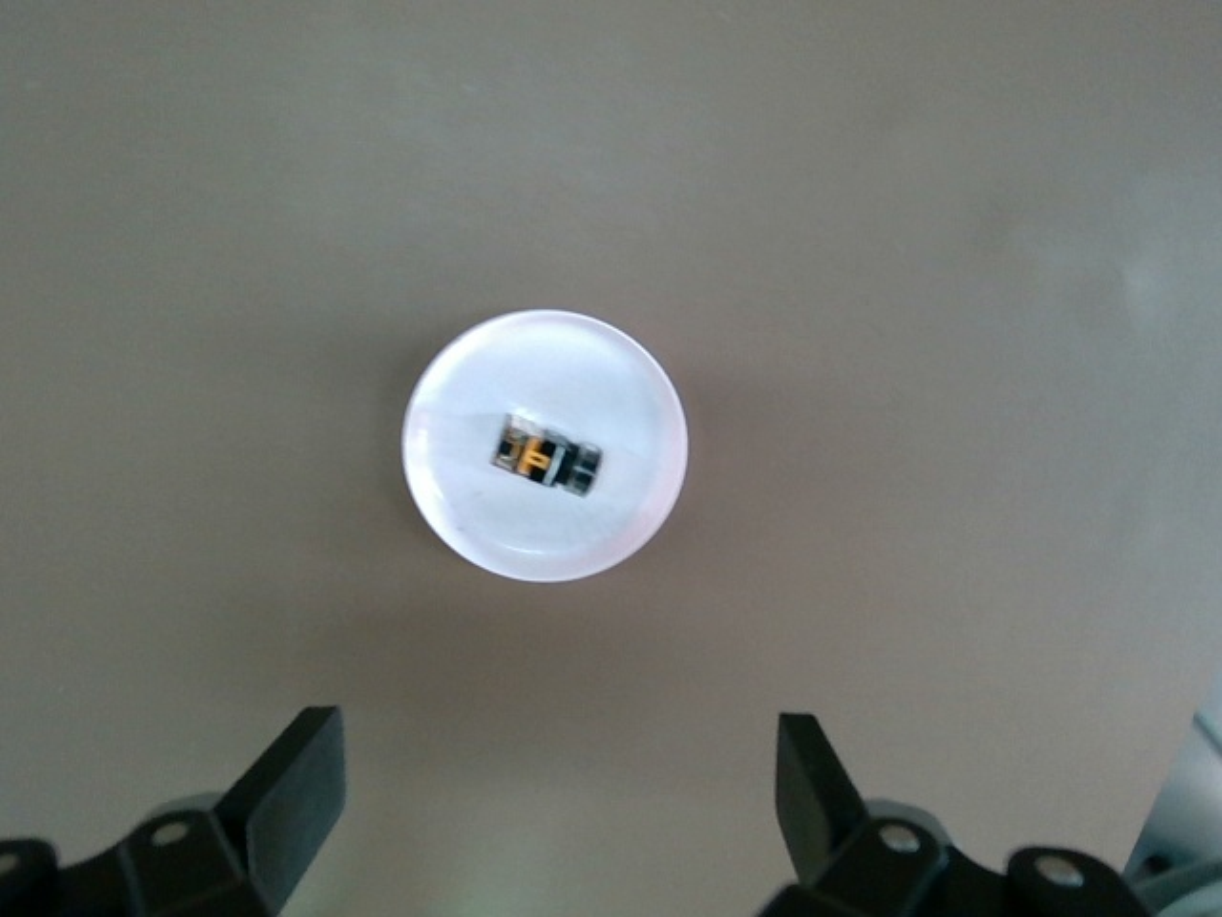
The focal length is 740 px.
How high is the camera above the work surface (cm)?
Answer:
It's 49.1 cm up.
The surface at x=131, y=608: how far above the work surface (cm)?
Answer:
It's 0.0 cm up.
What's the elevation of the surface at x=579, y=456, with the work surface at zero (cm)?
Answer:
Its height is 1.7 cm.
